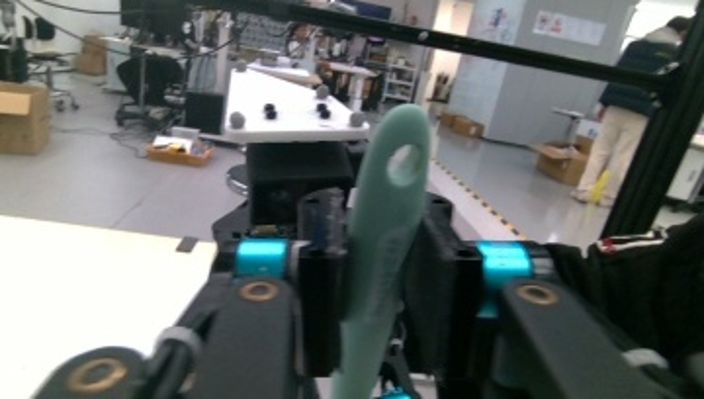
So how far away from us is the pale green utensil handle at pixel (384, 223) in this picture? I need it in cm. approximately 8.6 cm
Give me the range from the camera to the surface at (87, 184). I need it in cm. approximately 217.2 cm
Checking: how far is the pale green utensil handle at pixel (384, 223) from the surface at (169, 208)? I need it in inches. approximately 87.7 in
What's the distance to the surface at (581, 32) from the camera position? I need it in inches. approximately 178.7 in
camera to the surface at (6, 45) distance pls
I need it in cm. approximately 277.3 cm
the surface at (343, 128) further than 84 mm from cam yes
